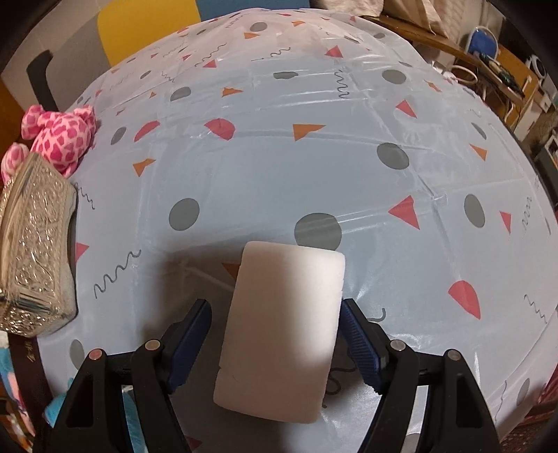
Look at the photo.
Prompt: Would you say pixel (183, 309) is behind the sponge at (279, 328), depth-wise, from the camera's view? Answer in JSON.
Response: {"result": true}

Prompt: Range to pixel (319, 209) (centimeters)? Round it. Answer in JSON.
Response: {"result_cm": 14}

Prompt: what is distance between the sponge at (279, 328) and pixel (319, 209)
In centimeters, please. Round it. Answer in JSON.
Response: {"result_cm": 8}

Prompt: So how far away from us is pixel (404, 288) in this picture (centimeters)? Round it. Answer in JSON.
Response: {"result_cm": 12}

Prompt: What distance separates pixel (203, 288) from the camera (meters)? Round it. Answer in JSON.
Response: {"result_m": 0.13}

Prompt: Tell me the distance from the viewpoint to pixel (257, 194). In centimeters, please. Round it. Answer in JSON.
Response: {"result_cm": 15}

